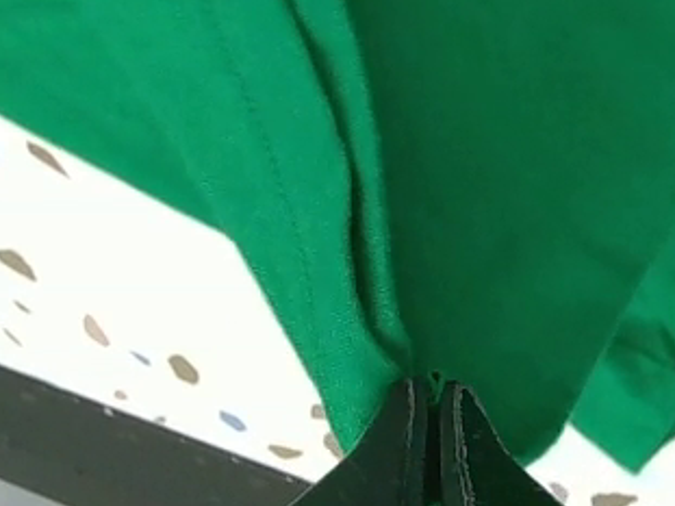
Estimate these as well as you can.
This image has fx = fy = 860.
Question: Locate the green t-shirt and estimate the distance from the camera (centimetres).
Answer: column 597, row 16, 18.2 centimeters

